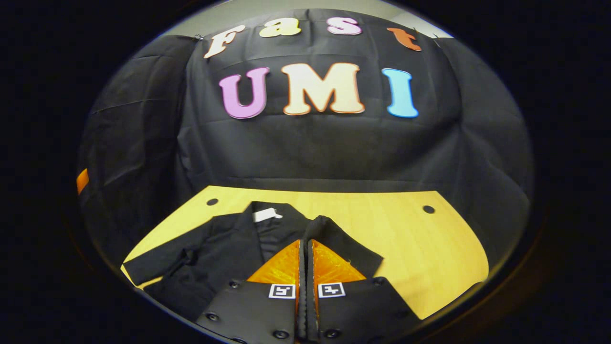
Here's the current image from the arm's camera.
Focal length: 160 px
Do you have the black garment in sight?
Yes
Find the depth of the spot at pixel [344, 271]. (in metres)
Around 0.086 metres.
